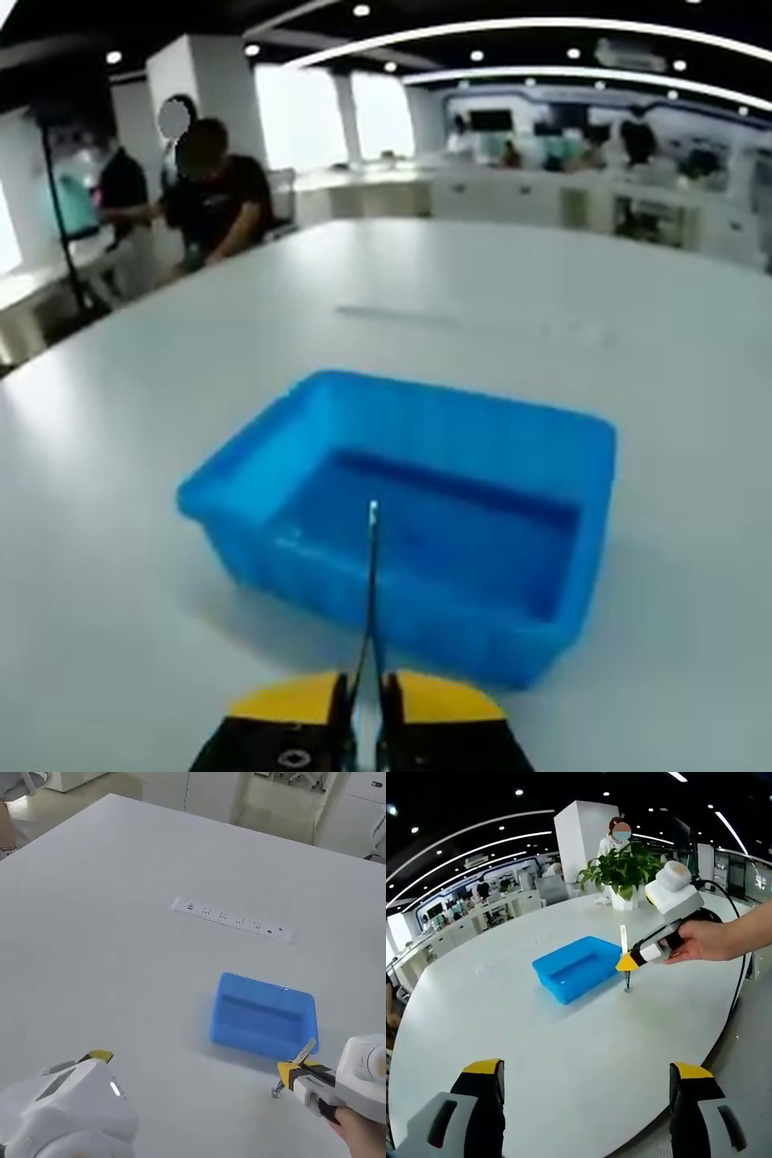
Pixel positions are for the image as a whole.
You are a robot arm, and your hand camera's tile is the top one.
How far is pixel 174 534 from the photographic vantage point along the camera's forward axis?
0.23 m

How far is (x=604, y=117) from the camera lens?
3992 mm

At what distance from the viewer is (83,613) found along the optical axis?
7.12 inches

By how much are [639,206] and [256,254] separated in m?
4.17

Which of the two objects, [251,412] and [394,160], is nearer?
[251,412]

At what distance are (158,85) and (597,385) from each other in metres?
4.27

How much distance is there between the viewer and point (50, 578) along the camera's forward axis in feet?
0.66

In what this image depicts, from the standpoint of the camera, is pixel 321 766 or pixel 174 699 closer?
pixel 321 766

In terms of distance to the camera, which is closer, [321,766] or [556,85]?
[321,766]

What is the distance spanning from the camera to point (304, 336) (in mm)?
464

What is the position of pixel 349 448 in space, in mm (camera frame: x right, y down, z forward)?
(-22, 38, 273)

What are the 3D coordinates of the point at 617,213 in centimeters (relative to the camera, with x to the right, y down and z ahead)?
(216.3, -168.7, 371.0)

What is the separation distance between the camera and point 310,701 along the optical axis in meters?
0.07

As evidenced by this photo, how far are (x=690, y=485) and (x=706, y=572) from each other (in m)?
0.07

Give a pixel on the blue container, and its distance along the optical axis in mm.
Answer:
(316,554), 153 mm

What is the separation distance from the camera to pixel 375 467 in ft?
0.86

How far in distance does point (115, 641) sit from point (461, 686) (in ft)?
0.58

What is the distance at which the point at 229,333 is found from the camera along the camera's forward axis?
496 mm

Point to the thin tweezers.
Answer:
(373, 548)
